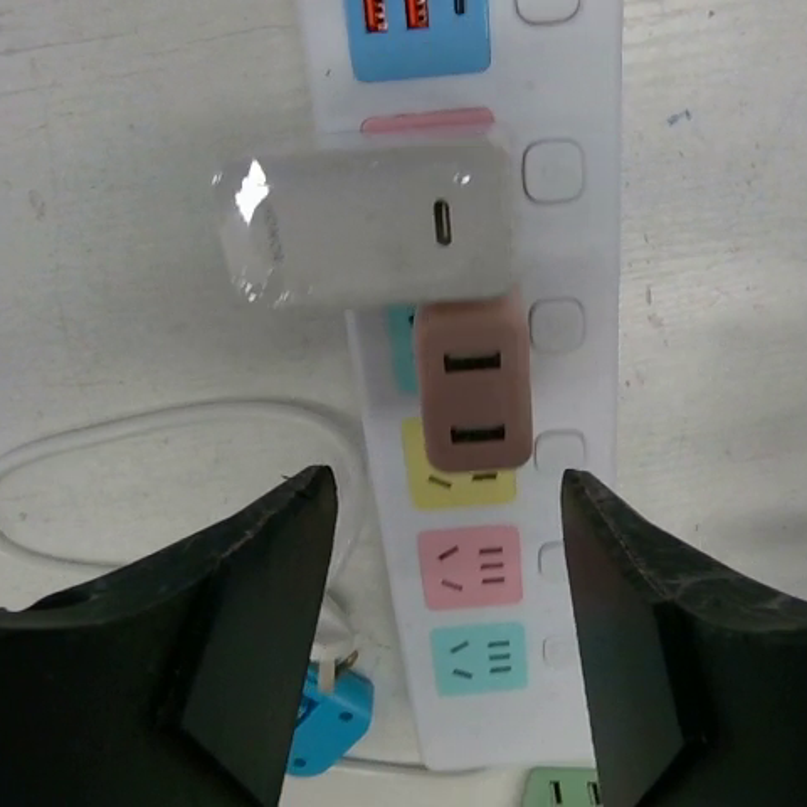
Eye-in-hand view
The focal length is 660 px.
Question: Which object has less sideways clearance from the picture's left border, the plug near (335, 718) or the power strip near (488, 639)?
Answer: the plug

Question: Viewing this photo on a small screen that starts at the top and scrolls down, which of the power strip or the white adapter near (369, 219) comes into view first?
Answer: the white adapter

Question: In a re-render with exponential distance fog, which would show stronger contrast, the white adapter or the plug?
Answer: the white adapter

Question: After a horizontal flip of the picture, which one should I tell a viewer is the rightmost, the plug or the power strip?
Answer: the plug

